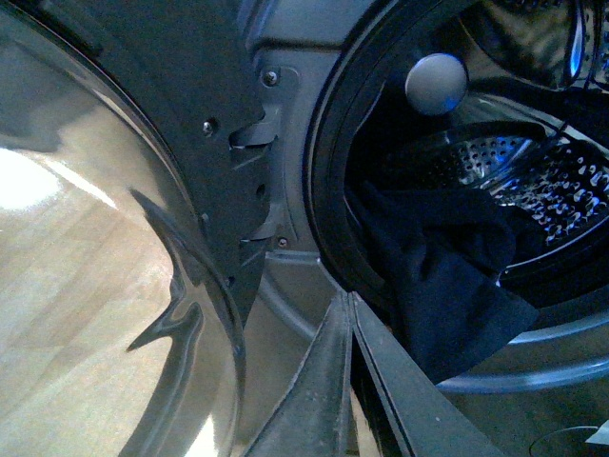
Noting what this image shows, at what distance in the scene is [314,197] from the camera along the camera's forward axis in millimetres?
343

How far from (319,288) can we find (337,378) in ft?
1.116

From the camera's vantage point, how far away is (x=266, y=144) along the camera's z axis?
0.954ft

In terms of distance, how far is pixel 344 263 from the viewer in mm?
394

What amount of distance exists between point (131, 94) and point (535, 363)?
0.527m

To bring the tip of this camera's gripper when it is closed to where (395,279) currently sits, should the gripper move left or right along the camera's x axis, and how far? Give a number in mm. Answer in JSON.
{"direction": "right", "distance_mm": 88}

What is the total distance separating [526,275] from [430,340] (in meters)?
0.177

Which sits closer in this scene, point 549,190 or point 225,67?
point 225,67

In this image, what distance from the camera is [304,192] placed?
0.343 meters

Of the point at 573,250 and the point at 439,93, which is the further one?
the point at 439,93

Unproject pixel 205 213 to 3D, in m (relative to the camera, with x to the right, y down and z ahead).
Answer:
(-0.063, -0.013, 0.240)

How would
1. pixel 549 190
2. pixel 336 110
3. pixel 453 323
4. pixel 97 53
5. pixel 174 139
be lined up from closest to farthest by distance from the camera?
pixel 97 53 < pixel 174 139 < pixel 336 110 < pixel 453 323 < pixel 549 190

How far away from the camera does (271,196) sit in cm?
33.1

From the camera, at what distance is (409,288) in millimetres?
398

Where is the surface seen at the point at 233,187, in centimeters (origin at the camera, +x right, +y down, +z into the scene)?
(-4.8, -3.2, 26.1)

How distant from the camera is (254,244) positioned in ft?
1.067

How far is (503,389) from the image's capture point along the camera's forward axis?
0.487m

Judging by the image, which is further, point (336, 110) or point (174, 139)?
point (336, 110)

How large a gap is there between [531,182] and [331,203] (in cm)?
54.6

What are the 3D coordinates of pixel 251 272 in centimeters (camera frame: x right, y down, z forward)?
(-4.5, 3.3, 32.8)

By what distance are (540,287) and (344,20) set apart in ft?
1.287

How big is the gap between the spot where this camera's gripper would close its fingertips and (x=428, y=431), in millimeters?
46

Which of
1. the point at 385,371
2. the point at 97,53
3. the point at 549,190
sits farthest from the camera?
the point at 549,190

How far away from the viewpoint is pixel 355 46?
0.876 feet

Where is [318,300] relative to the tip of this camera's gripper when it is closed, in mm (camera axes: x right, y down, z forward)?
(5, 54, 315)

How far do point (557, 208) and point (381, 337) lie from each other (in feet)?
2.201

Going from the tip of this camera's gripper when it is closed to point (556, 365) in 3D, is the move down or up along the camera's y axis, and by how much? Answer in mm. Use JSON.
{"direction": "down", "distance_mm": 146}
